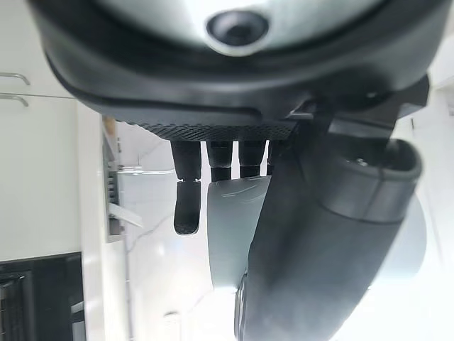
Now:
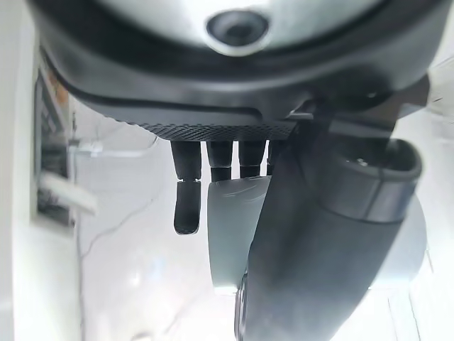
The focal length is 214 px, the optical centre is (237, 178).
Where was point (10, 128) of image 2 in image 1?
[98, 186]
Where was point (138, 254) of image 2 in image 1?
[169, 251]
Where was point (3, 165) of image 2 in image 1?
[96, 210]
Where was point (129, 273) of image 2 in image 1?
[162, 266]
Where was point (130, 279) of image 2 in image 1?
[163, 270]
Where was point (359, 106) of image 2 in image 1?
on the gripper
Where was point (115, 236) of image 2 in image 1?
[152, 237]
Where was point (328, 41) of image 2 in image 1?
on the gripper
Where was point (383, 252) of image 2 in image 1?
on the gripper
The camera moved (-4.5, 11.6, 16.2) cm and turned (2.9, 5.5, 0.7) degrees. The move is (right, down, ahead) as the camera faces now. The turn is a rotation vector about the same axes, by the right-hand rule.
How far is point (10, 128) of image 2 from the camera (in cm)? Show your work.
Same point in image 1: (98, 186)
Lens distortion: small
With the camera's turn undone = (98, 186) rotated by (-2.9, -5.5, -0.7) degrees = (66, 200)
Shift in y = 200 - 128 = 72 px
Pixels from centre = 200 - 178 = 22 px
Depth = (focal length × move down - pixels from centre × move ahead) / shift = (214 × 11.6 - 22 × 16.2) / 72 = (2482.4 - 356.4) / 72 = 2126 / 72 = 29.5 cm
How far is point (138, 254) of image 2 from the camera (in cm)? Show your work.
Same point in image 1: (169, 251)
Lens distortion: small
With the camera's turn undone = (169, 251) rotated by (-2.9, -5.5, -0.7) degrees = (145, 267)
Shift in y = 267 - 254 = 13 px
Pixels from centre = 267 - 178 = 89 px
Depth = (focal length × move down - pixels from centre × move ahead) / shift = (214 × 11.6 - 89 × 16.2) / 13 = (2482.4 - 1441.8) / 13 = 1040.6 / 13 = 80.0 cm
